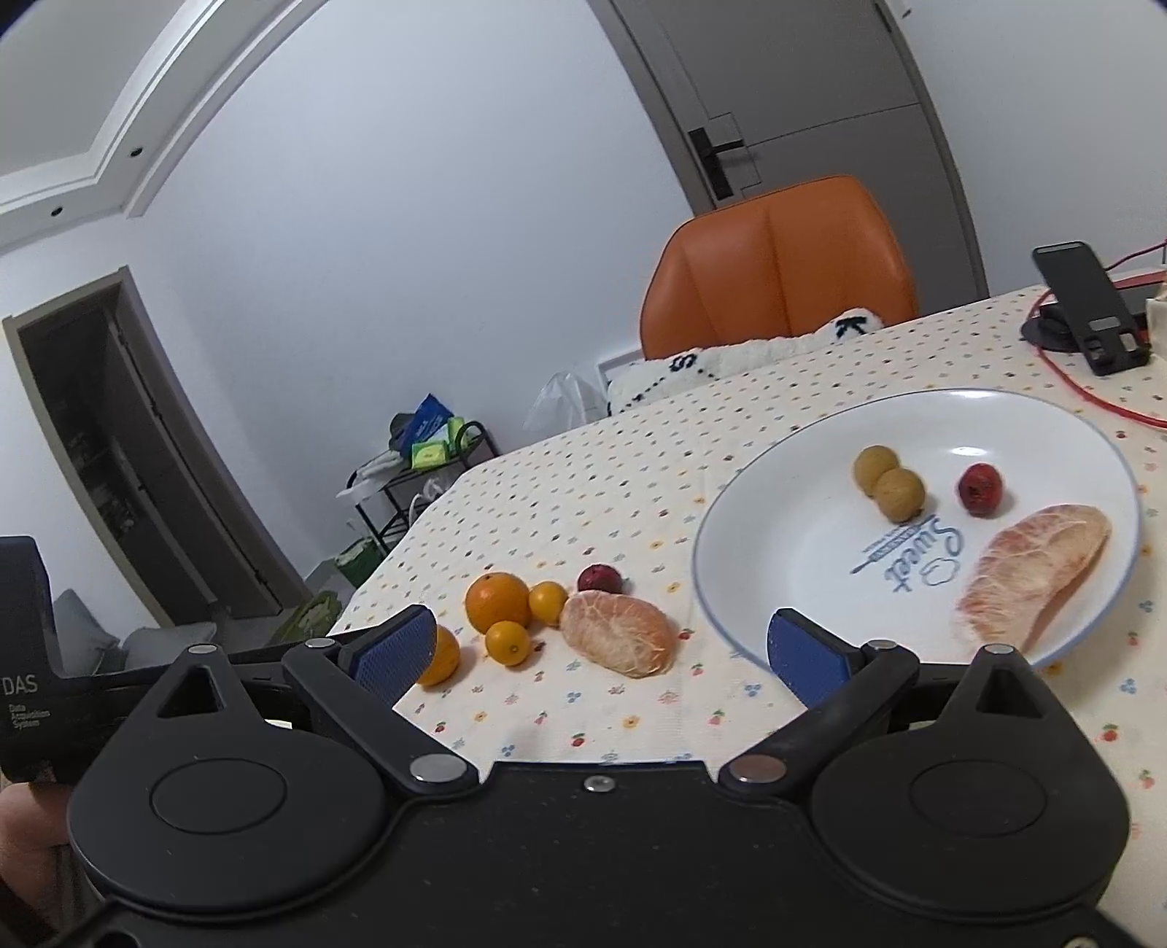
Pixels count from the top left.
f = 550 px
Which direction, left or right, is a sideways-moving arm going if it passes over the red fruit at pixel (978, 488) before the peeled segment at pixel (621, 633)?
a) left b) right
a)
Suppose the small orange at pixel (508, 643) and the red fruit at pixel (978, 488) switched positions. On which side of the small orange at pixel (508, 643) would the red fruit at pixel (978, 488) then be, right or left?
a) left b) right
a)
